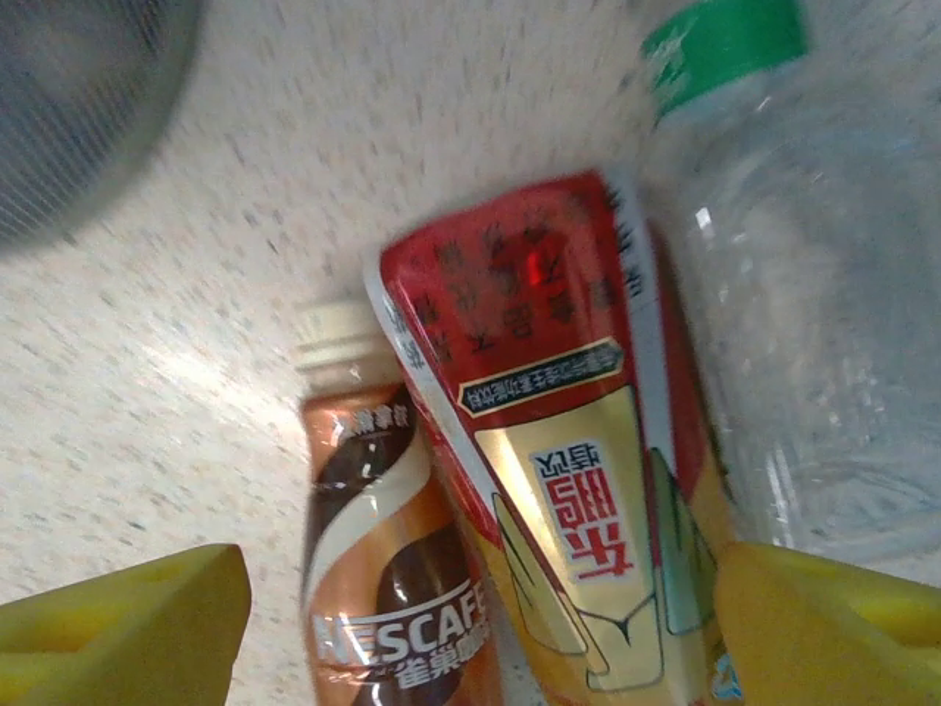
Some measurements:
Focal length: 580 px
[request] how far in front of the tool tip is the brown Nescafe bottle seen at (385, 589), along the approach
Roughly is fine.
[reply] ~4 centimeters.
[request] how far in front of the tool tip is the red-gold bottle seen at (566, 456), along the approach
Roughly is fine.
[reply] ~4 centimeters.
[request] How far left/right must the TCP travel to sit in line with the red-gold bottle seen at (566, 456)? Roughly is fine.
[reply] Right: 2 centimeters.
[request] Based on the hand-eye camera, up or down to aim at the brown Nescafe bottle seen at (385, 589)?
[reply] Down.
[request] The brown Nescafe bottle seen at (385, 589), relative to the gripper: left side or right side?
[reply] Left.
